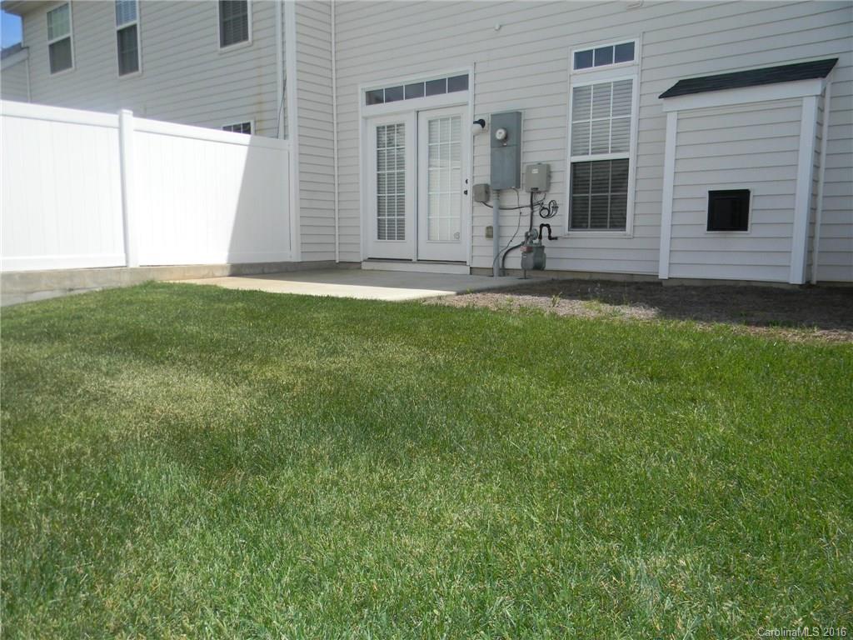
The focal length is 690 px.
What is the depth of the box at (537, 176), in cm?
828.3
